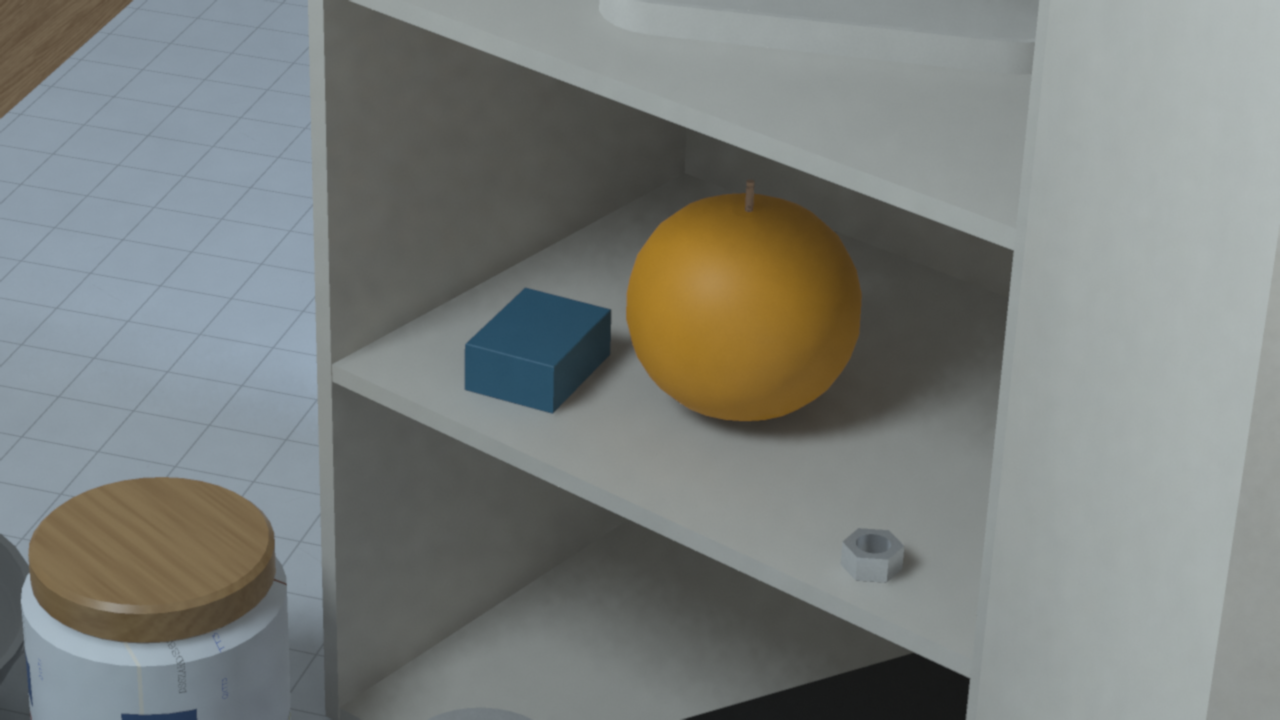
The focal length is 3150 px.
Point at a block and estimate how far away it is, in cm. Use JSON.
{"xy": [538, 350], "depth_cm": 101.7}
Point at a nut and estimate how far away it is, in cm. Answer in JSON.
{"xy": [872, 555], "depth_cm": 93.6}
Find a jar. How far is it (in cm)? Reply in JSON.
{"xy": [156, 607], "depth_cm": 100.9}
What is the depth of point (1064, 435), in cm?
76.4
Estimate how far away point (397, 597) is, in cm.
111.6
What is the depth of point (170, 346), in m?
1.339
